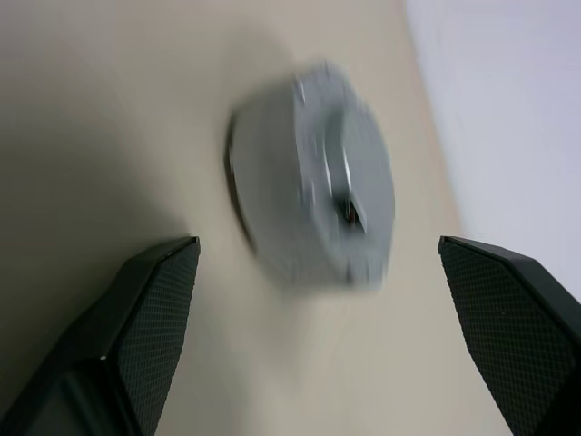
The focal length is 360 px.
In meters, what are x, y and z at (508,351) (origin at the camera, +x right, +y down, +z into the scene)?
(0.044, 0.027, 0.070)

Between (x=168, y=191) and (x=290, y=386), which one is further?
(x=290, y=386)

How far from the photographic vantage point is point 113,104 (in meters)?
0.09

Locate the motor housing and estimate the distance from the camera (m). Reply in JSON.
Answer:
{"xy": [239, 195], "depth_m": 0.120}

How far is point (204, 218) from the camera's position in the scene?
0.11 metres

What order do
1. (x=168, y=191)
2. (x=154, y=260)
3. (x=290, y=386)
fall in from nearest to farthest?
(x=154, y=260) → (x=168, y=191) → (x=290, y=386)

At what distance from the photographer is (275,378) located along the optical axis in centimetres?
12.1

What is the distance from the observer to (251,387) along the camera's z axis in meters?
0.11

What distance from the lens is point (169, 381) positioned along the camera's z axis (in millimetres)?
78

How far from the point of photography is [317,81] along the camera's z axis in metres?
0.11

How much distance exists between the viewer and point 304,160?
0.333 feet

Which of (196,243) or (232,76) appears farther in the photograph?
(232,76)

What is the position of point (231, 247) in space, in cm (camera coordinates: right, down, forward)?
(-1.9, 0.9, 11.3)

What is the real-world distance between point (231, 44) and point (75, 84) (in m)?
0.07

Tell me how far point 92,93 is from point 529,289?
0.337ft

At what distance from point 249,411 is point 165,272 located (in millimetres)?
59

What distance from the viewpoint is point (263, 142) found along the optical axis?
0.360 ft
